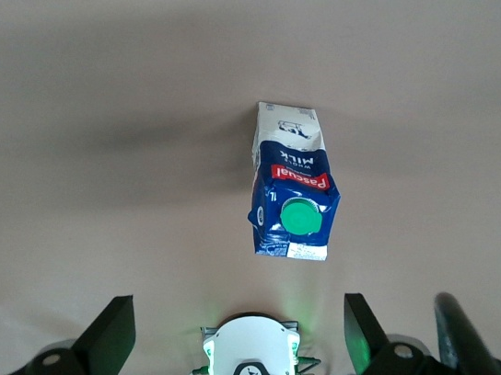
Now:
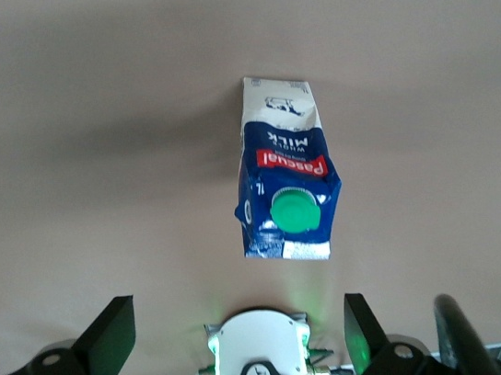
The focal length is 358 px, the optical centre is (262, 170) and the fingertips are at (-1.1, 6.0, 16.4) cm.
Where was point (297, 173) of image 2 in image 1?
[304, 185]
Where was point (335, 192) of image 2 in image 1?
[335, 203]
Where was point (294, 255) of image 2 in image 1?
[296, 254]
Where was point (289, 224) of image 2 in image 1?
[295, 227]
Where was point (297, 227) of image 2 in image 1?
[302, 230]
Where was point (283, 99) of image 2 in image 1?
[293, 123]
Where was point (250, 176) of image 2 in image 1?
[266, 186]
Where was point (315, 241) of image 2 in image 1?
[315, 244]
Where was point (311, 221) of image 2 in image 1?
[314, 226]
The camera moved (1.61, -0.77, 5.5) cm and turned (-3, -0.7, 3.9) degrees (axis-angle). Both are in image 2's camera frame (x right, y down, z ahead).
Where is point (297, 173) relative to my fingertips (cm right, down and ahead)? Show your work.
Match in image 1: (304, 185)
Lens distortion: small
With the camera's turn undone = (304, 185) rotated by (3, 0.7, -3.9) degrees = (309, 163)
Parallax in x = 309 - 297 = 12 px
Pixels from centre = 309 - 262 = 47 px
Depth = (focal length × move right - pixels from centre × move ahead) / parallax = (358 × 1.61 - 47 × 5.5) / 12 = (576.38 - 258.5) / 12 = 317.88 / 12 = 26.5 cm
Right of the camera = (x - centre x) × depth / focal length = (297 - 262) × 26.5 / 358 = 2.6 cm
Down from the camera = (y - centre y) × depth / focal length = (173 - 170) × 26.5 / 358 = 0.2 cm
From the fingertips = (right, down, depth) - fingertips = (2.6, 0.2, 26.5) - (-1.1, 6.0, 16.4) = (3.7, -5.8, 10.1) cm
Between the fingers? no
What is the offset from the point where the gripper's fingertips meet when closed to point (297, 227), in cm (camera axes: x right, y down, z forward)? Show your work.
Match in image 1: (302, 230)
Lens distortion: small
With the camera's turn undone = (302, 230) rotated by (3, 0.7, -3.9) degrees = (309, 208)
Parallax in y = 208 - 227 = -19 px
Pixels from centre = 208 - 170 = 38 px
Depth = (focal length × move down - pixels from centre × move ahead) / parallax = (358 × (-0.77) - 38 × 5.5) / (-19) = (-275.66 - 209) / (-19) = -484.66 / (-19) = 25.5 cm
Right of the camera = (x - centre x) × depth / focal length = (297 - 262) × 25.5 / 358 = 2.5 cm
Down from the camera = (y - centre y) × depth / focal length = (227 - 170) × 25.5 / 358 = 4.1 cm
From the fingertips = (right, down, depth) - fingertips = (2.5, 4.1, 25.5) - (-1.1, 6.0, 16.4) = (3.6, -1.9, 9.1) cm
Between the fingers? no
